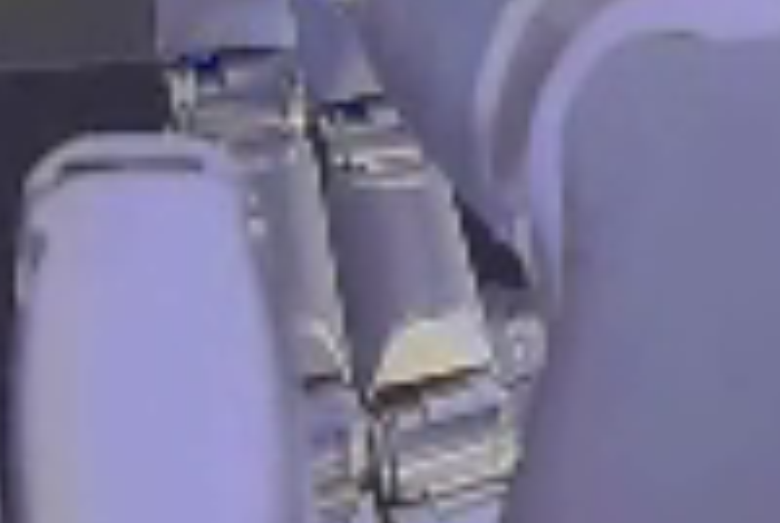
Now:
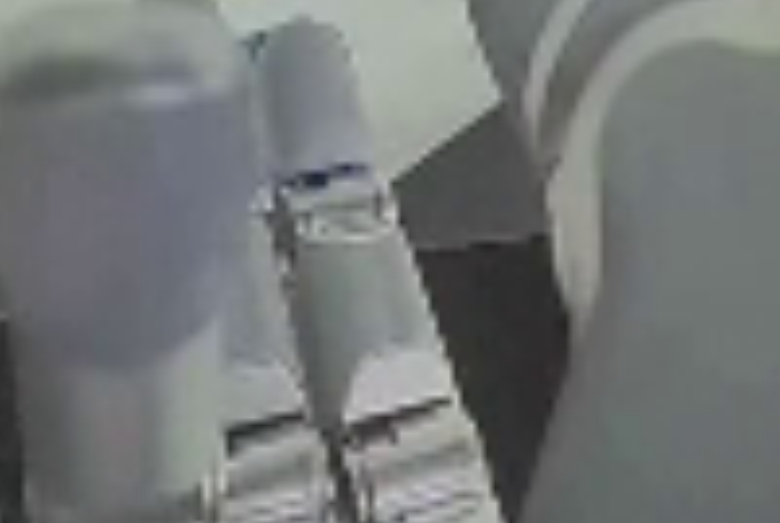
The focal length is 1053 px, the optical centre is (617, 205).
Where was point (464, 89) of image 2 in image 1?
out of view
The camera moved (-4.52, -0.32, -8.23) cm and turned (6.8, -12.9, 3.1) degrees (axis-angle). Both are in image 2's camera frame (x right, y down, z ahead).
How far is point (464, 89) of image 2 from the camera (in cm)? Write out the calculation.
Match in image 1: out of view, so can't triangulate
Depth by eye ≈ 39.6 cm
